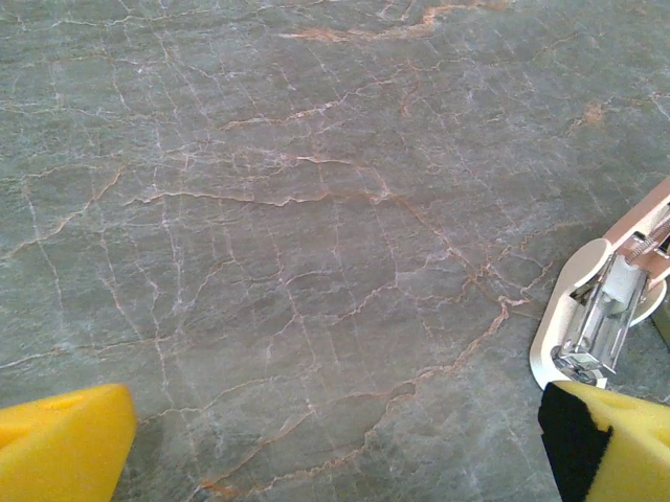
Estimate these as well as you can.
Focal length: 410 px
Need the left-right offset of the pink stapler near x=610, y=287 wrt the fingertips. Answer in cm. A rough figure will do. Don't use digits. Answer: right by ten centimetres
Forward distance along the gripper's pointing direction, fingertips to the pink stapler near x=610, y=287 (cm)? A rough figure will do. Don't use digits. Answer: seven centimetres
